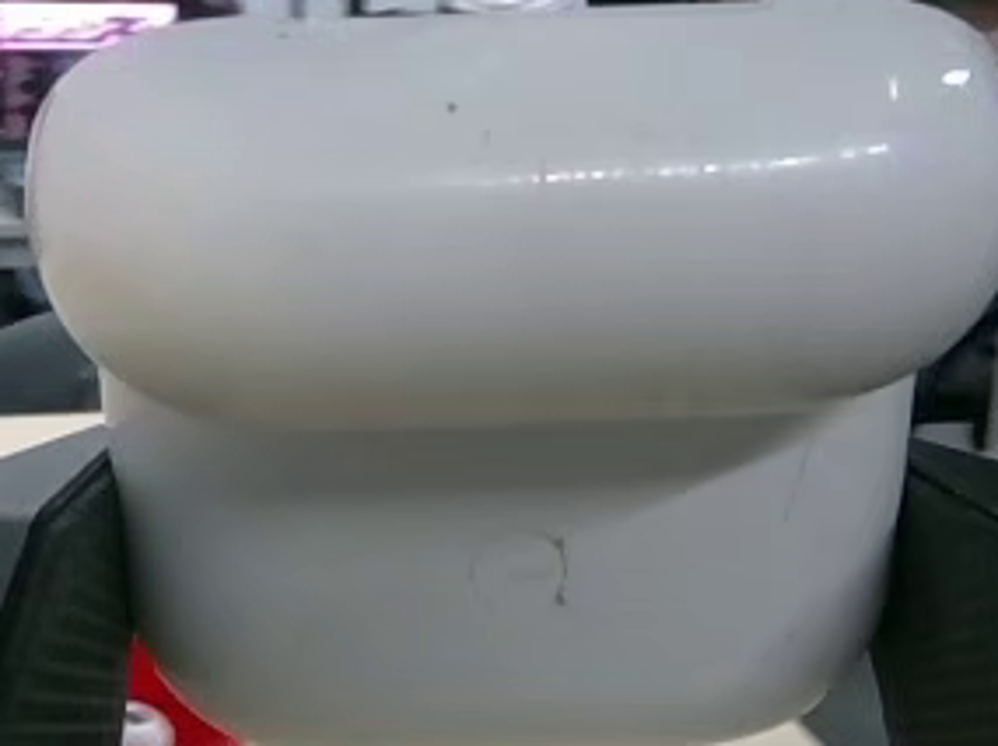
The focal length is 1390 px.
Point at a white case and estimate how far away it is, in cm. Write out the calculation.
Pixel: (534, 383)
Edges: (103, 396), (926, 365)
Span in pixels = √((926 − 103)² + (396 − 365)²) = 824 px
Real span ≈ 4.9 cm
Depth = focal length × real span ÷ span in pixels = 1390 × 4.9 ÷ 824 = 8.3 cm
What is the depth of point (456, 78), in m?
0.076
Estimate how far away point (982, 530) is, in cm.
8.0
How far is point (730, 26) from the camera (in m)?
0.079
